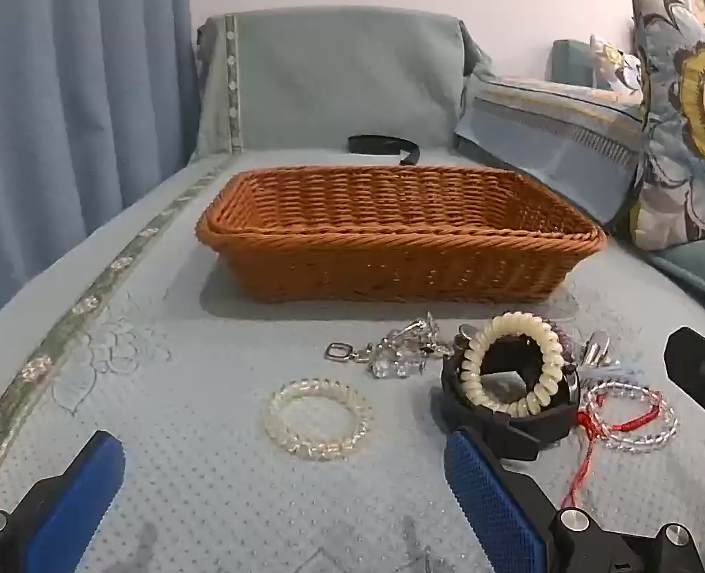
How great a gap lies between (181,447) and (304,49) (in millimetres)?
1173

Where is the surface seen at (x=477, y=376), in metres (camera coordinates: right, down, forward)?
(0.063, 0.043, 0.199)

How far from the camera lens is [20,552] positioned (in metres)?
0.045

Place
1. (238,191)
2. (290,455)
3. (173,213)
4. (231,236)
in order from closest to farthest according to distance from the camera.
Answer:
(290,455) → (231,236) → (238,191) → (173,213)

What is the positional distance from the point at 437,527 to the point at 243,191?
0.312m

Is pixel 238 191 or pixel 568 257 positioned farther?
pixel 238 191

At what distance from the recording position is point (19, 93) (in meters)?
0.418

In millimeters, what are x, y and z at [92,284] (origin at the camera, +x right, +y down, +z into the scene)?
(-237, -6, 331)

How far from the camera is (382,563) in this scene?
129mm

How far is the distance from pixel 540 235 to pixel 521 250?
0.020 m

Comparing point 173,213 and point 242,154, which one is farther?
point 242,154

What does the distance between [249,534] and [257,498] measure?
0.018m

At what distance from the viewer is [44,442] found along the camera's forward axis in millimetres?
163

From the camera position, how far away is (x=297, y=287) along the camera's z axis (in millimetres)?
284

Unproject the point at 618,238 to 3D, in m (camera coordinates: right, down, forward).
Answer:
(0.391, -0.076, 0.518)

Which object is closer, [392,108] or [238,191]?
[238,191]

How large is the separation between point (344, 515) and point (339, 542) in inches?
0.50

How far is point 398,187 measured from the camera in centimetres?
40.8

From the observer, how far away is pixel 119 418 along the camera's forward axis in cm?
18.5

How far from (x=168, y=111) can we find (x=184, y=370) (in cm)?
104.1

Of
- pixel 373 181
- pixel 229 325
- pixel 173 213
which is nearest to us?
pixel 229 325

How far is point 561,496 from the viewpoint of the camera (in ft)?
0.497

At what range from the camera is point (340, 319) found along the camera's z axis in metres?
0.275
